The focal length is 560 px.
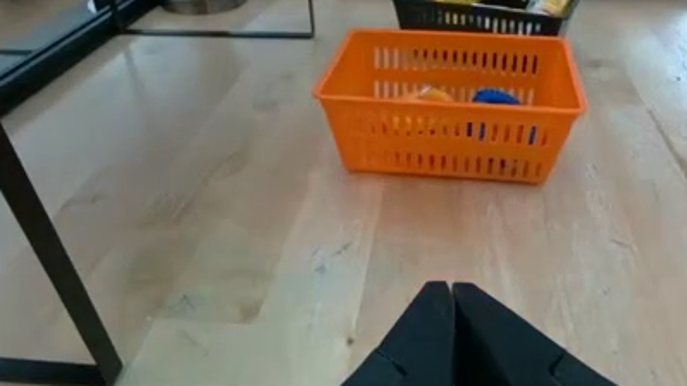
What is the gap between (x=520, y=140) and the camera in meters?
0.318

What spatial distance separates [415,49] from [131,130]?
22.2 cm

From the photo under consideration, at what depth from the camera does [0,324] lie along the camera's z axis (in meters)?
0.281

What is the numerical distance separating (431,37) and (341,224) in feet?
0.547

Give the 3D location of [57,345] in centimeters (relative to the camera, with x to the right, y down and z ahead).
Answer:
(-13.1, 7.1, 26.8)

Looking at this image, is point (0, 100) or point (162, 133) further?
point (0, 100)

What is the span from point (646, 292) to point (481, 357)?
0.756 ft

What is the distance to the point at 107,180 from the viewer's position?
38.1 cm

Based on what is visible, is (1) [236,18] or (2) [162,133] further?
(1) [236,18]

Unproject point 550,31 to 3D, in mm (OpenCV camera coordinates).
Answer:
(168, -131, 440)

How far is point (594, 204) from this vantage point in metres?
0.324

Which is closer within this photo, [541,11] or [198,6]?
[541,11]

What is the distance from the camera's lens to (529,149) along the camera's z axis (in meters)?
0.320

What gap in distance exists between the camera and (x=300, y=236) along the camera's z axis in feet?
1.050

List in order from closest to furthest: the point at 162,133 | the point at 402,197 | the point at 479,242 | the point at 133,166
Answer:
1. the point at 479,242
2. the point at 402,197
3. the point at 133,166
4. the point at 162,133

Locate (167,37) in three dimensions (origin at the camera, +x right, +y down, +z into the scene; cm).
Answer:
(-18.0, -16.2, 60.0)

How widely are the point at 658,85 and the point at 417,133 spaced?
0.259m

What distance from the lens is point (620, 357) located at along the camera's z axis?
0.235 m

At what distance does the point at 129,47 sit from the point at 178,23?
0.240 feet

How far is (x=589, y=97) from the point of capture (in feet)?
1.442

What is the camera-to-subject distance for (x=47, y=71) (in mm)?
518

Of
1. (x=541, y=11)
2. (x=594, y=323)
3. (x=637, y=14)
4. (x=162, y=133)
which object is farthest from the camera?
(x=637, y=14)

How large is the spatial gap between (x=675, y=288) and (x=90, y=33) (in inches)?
22.00
